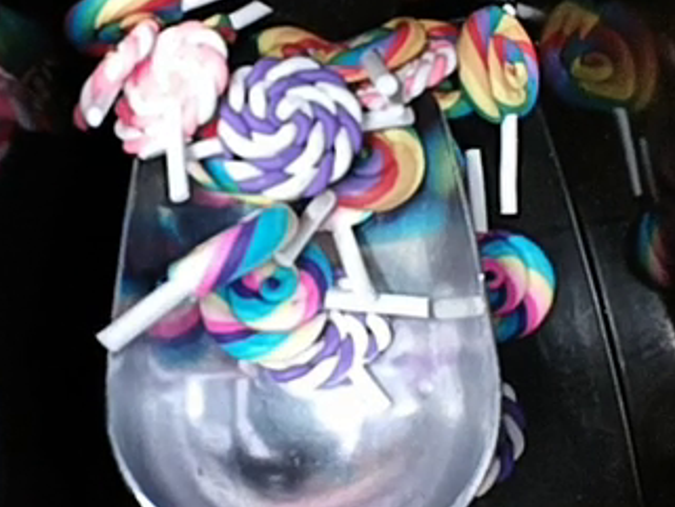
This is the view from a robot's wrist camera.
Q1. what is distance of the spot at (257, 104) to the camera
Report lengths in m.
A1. 0.114 m

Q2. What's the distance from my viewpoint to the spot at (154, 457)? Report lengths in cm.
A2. 9.6 cm

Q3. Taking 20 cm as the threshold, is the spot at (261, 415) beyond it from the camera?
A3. no

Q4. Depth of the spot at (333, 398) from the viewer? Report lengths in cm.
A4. 10.5 cm

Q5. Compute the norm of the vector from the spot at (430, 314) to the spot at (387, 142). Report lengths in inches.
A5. 1.2 in

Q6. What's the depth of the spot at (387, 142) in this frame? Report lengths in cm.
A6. 12.0 cm

